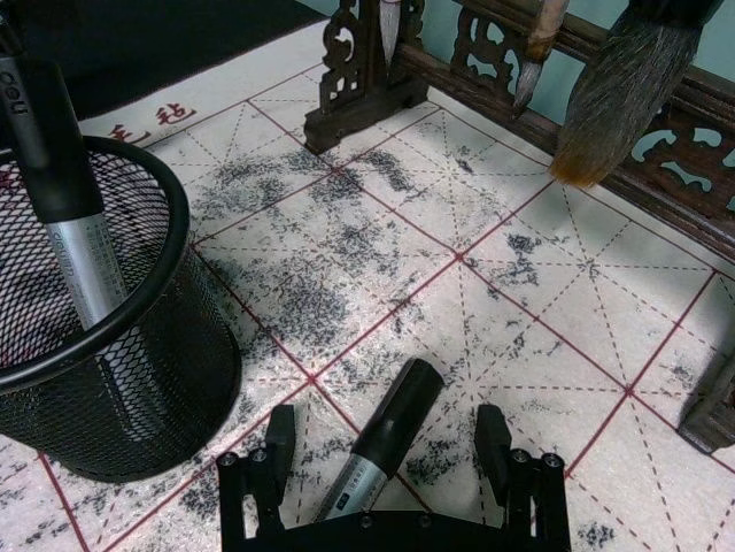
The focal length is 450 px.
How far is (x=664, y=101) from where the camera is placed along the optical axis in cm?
15.3

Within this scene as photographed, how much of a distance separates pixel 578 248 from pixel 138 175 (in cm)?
21.6

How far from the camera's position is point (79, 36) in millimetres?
370

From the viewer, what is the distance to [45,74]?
12.5cm

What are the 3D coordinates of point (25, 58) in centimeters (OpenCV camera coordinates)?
(-9.2, -5.9, 12.2)

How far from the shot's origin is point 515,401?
195 millimetres

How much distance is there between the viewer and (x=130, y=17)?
0.39 m

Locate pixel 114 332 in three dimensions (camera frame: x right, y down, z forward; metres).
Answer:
(-0.059, 0.013, 0.105)

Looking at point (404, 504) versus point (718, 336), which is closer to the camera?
point (404, 504)

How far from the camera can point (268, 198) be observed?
26.3 cm

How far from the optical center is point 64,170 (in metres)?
0.13

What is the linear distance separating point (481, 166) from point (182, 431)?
223 mm

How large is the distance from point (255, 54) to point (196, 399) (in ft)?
0.96

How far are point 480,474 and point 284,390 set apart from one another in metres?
0.09

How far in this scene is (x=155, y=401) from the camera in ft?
0.46

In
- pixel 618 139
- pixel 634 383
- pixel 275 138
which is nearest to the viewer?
pixel 618 139

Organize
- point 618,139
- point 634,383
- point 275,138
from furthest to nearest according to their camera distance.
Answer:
point 275,138 → point 634,383 → point 618,139

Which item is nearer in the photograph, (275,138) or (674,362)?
(674,362)

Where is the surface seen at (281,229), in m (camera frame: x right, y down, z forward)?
(-0.045, -0.026, 0.249)

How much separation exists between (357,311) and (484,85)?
0.13m

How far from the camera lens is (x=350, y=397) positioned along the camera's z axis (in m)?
0.20

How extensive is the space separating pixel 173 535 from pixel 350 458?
7.0 cm
